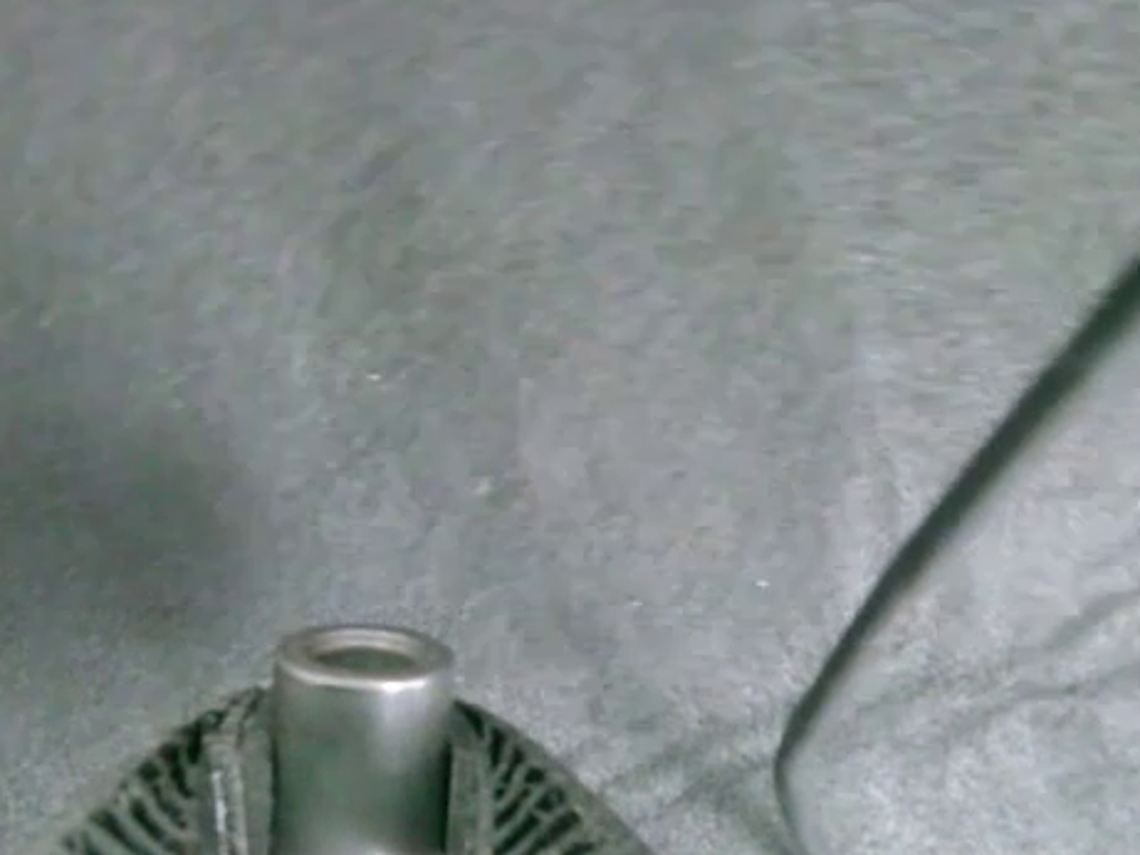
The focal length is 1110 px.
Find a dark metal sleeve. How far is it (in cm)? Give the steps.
Pixel: (359, 799)
Endpoints: (272, 811), (445, 819)
Span in the image = sqrt((445 - 272)^2 + (819 - 811)^2) = 173 px
Real span ≈ 1.9 cm
Depth = focal length * real span / span in the image = 1110 * 1.9 / 173 = 12.2 cm
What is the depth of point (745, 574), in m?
0.162
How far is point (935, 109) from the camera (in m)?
0.147
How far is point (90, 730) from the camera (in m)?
0.178
